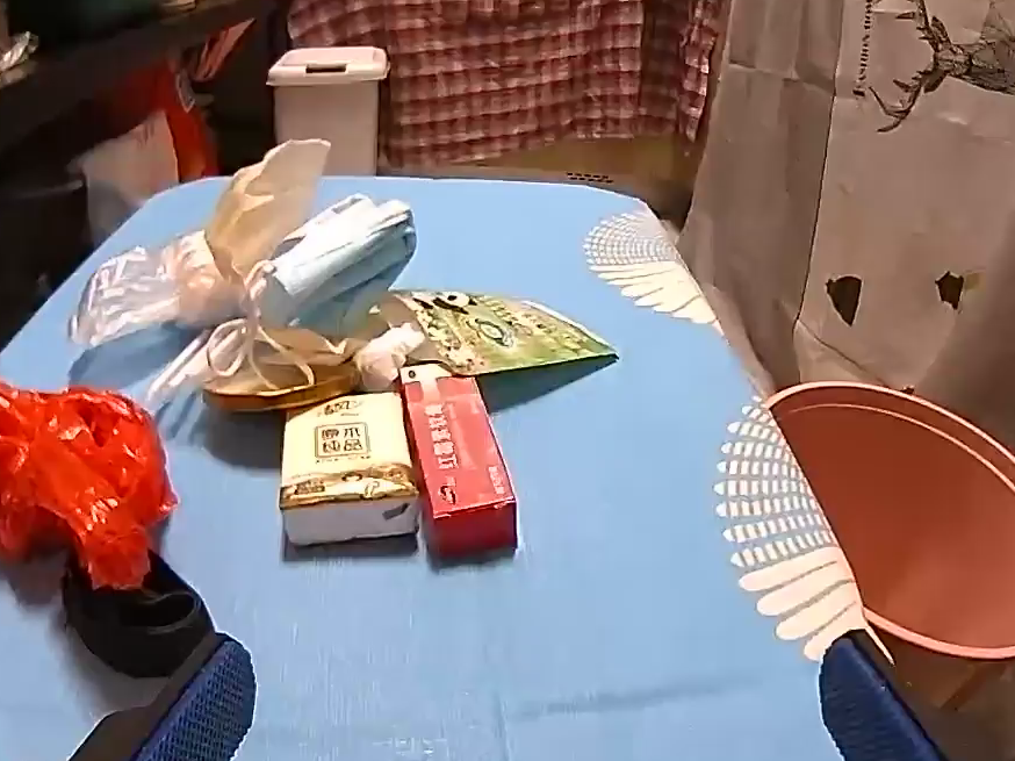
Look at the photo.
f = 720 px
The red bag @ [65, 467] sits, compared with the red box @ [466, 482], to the left in the photo.
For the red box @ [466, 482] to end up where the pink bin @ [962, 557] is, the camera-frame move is 355 mm to the right, 76 mm down and 200 mm forward.
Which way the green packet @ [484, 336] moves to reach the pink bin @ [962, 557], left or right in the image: right.
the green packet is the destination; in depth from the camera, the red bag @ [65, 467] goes farther
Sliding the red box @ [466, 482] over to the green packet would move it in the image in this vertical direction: up.
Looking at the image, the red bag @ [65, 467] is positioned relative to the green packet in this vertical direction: down.
